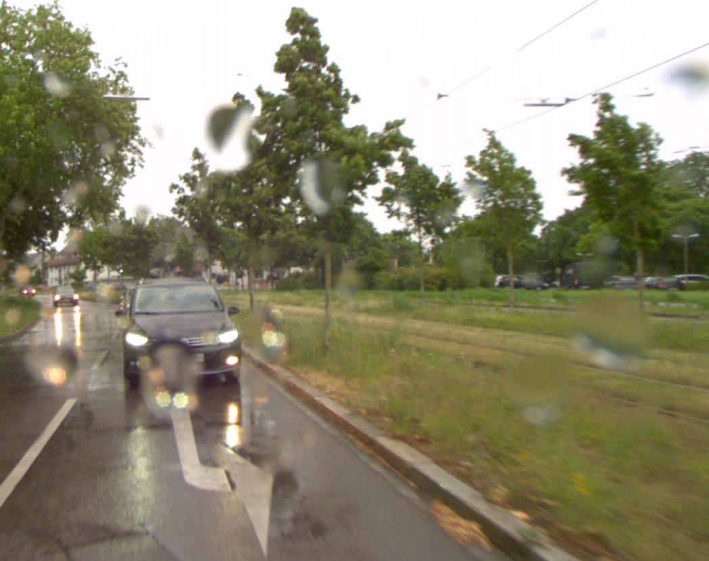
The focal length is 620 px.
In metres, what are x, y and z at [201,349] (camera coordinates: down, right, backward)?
(0.98, -2.21, -8.42)

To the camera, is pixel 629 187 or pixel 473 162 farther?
pixel 473 162

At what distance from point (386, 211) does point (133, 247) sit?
21.6 m

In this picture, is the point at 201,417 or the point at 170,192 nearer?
the point at 201,417

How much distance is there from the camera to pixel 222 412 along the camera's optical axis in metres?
7.61

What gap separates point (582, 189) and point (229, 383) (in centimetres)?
1396

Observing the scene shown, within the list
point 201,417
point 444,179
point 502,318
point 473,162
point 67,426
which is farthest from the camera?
point 444,179

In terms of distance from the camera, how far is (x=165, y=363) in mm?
8248

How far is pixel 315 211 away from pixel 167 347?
3.87 meters

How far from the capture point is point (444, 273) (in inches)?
1991

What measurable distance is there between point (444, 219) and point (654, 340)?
1419 cm

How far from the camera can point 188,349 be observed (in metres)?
8.49

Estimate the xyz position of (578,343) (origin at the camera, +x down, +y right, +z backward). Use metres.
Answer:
(1.53, 4.97, -16.82)

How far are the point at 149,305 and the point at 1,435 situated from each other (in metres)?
4.43

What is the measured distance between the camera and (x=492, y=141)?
23566 millimetres

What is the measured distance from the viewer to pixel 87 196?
33.1 m

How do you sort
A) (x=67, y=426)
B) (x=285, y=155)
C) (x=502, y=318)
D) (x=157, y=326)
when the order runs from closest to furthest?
(x=67, y=426), (x=157, y=326), (x=285, y=155), (x=502, y=318)

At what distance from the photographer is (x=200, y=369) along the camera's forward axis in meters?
8.45

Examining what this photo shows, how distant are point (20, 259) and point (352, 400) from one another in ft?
163

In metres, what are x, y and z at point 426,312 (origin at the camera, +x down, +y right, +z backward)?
(1.23, 2.30, -24.94)

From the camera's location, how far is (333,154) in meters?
11.8

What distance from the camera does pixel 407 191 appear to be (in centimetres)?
2816

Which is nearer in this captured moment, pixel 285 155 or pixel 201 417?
pixel 201 417
